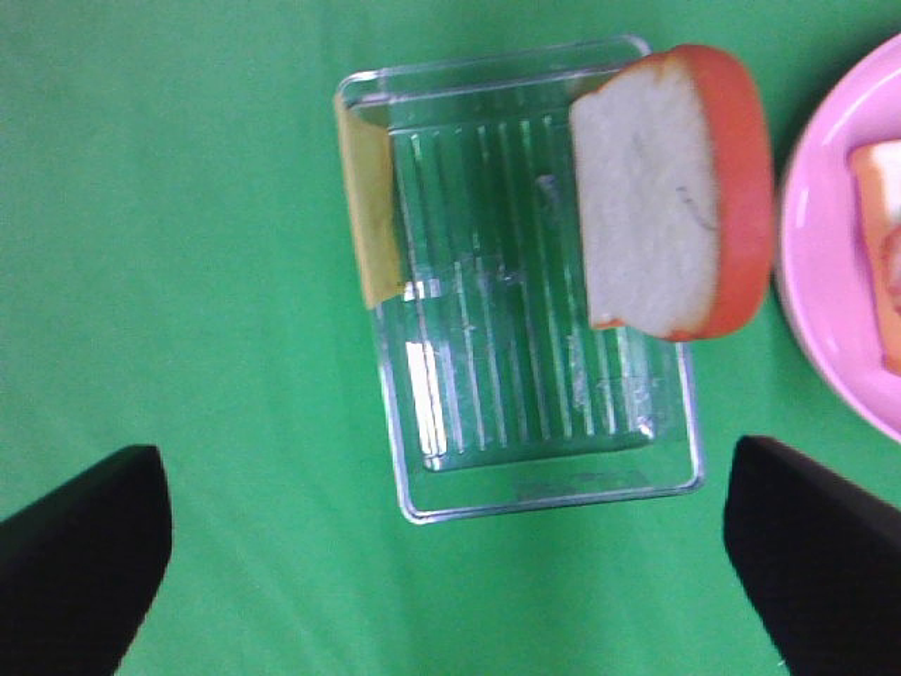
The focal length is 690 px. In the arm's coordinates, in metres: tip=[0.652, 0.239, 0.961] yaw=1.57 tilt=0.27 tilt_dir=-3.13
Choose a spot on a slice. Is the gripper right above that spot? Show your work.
Slice: at (670, 140)
Where the gripper would land: (439, 329)
Offset right in the picture ≈ 0.076 m
Offset up in the picture ≈ 0.078 m
Picture right, in the arm's axes = (cos(yaw), sin(yaw)) = (cos(1.57), sin(1.57)) = (0.001, 1.000)
Picture up, in the arm's axes = (-sin(yaw), cos(yaw)) = (-1.000, 0.001)
Move = offset right × picture right + offset up × picture up = 0.076 × (0.001, 1.000) + 0.078 × (-1.000, 0.001) = (-0.078, 0.076) m
Goal = tip + move = (0.652, 0.239) + (-0.078, 0.076) = (0.574, 0.315) m
Distance to move = √((-0.078)² + 0.076²) = 0.109 m
Lined up (within 0.02 m)? 0.109 ≥ 0.02, so no
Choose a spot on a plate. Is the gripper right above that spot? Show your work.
Plate: at (821, 266)
Where the gripper would land: (439, 329)
Offset right in the picture ≈ 0.184 m
Offset up in the picture ≈ 0.034 m
Picture right, in the arm's axes = (cos(yaw), sin(yaw)) = (cos(1.57), sin(1.57)) = (0.001, 1.000)
Picture up, in the arm's axes = (-sin(yaw), cos(yaw)) = (-1.000, 0.001)
Move = offset right × picture right + offset up × picture up = 0.184 × (0.001, 1.000) + 0.034 × (-1.000, 0.001) = (-0.034, 0.184) m
Goal = tip + move = (0.652, 0.239) + (-0.034, 0.184) = (0.618, 0.423) m
Distance to move = √((-0.034)² + 0.184²) = 0.187 m
Lined up (within 0.02 m)? 0.187 ≥ 0.02, so no
